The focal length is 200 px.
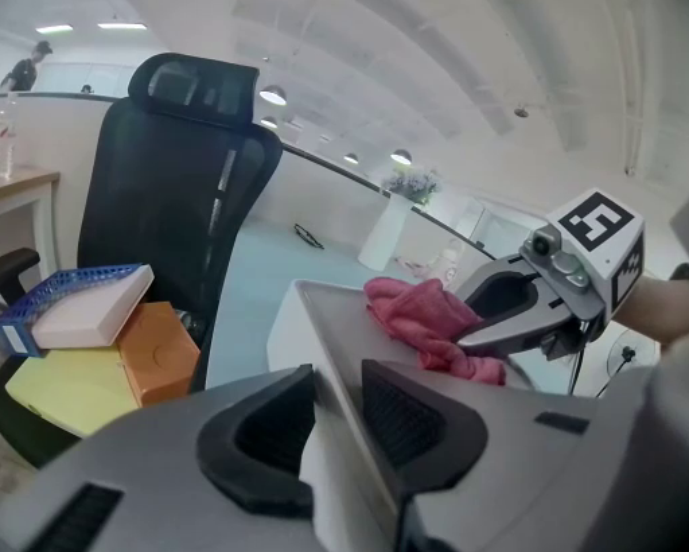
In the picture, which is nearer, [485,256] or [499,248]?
[485,256]

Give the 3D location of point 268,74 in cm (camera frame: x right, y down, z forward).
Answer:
(-156.2, -422.4, 295.2)

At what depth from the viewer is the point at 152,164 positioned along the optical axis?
1.071ft

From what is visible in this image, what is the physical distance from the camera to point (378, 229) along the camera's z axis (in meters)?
0.60

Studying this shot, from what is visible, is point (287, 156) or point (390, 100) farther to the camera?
point (390, 100)

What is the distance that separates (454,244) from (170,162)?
0.95 metres

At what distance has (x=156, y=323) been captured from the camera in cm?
33.2

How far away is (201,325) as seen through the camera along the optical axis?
0.46 m

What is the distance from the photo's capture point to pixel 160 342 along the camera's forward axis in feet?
0.99

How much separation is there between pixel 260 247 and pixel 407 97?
448.7 cm

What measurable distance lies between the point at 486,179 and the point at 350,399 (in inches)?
184.20

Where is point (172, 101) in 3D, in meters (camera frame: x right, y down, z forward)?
(-0.408, -0.411, 0.289)

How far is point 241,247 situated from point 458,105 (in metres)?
4.47

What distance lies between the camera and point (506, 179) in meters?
2.99

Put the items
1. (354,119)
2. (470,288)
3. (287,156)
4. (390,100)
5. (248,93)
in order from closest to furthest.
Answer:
(470,288) → (248,93) → (287,156) → (390,100) → (354,119)

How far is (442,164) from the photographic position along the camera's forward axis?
13.437 ft

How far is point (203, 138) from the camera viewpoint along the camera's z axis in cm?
35.3

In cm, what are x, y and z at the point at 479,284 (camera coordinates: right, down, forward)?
(13.5, 1.0, 18.5)

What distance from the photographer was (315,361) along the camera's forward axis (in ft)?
0.40

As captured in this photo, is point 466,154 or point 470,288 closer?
point 470,288

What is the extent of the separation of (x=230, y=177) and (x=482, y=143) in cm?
492.6

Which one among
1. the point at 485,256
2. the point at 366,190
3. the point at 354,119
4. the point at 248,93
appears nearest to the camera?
the point at 248,93

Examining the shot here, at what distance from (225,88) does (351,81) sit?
4.25 m
